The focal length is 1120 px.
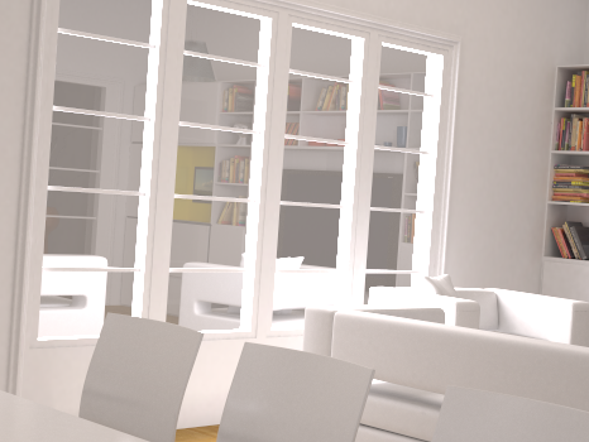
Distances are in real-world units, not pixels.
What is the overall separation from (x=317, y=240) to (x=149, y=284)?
52.7 inches

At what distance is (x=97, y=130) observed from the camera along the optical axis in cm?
582

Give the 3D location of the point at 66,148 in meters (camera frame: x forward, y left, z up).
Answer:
(5.69, 1.16, 0.37)

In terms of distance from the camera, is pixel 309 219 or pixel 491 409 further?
pixel 309 219

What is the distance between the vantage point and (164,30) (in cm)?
602

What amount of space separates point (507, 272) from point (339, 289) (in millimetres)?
1743

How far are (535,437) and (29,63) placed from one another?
374 centimetres

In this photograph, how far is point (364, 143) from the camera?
7.16 meters

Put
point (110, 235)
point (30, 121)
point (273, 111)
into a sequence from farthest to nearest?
point (273, 111)
point (110, 235)
point (30, 121)

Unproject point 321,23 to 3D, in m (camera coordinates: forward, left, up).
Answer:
(6.84, -0.17, 1.21)

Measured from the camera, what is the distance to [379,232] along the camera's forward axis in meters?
7.39

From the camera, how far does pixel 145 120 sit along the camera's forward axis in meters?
6.02

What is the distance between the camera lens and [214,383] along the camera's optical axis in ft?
21.0

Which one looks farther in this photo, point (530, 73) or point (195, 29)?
point (530, 73)

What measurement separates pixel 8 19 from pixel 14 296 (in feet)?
4.40

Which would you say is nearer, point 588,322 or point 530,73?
point 588,322

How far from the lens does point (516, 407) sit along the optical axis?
2.47m

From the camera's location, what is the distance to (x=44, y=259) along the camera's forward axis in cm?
564

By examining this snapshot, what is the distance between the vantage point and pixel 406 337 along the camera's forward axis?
460 centimetres

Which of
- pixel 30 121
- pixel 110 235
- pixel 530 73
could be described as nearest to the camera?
pixel 30 121

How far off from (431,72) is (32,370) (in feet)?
11.6

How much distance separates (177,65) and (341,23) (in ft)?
4.33

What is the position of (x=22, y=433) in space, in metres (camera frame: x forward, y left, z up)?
(2.67, 0.65, -0.51)
